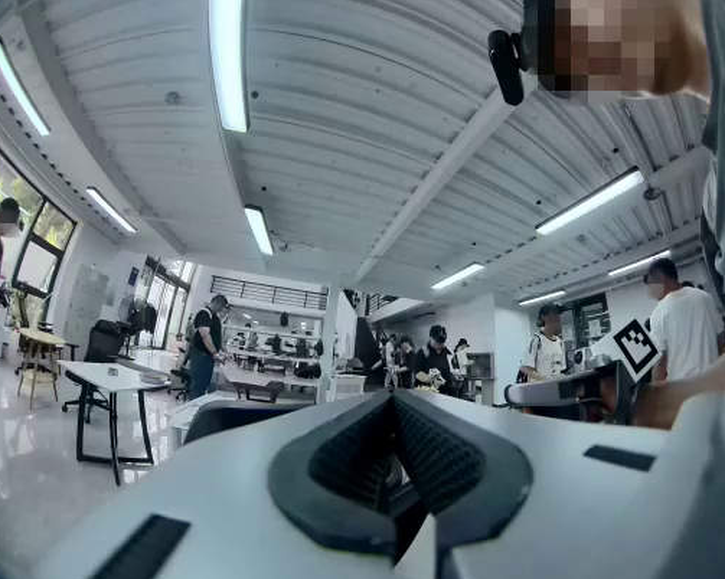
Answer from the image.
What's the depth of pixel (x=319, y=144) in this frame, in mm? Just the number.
1720
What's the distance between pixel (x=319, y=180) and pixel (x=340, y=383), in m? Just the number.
2.708
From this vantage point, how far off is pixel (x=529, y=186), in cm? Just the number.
175.2
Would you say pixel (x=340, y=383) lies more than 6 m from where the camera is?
no
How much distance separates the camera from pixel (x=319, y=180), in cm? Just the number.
217.1
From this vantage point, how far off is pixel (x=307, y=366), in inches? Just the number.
170.6
